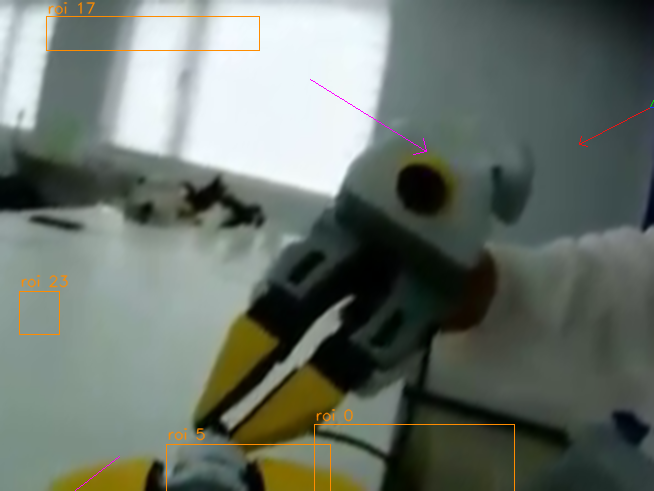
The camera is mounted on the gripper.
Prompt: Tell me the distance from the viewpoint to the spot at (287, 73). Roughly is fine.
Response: Around 2.4 m.

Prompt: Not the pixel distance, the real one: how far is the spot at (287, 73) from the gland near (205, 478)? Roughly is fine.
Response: Around 2.5 m.

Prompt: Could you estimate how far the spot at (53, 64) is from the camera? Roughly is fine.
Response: Around 2.6 m.

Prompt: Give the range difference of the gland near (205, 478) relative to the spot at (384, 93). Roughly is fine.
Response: Around -2.2 m.

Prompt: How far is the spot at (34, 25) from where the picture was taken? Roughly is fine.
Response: Around 2.6 m.

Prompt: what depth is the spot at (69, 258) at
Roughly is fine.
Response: Around 0.9 m.

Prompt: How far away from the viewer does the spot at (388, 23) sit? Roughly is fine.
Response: Around 2.3 m.

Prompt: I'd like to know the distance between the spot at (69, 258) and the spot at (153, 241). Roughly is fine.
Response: Around 0.4 m.

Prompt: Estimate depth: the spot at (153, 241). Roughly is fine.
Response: Around 1.3 m.

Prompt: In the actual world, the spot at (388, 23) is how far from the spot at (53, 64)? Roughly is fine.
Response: Around 2.2 m.

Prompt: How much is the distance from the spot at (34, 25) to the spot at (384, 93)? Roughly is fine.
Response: Around 2.5 m.

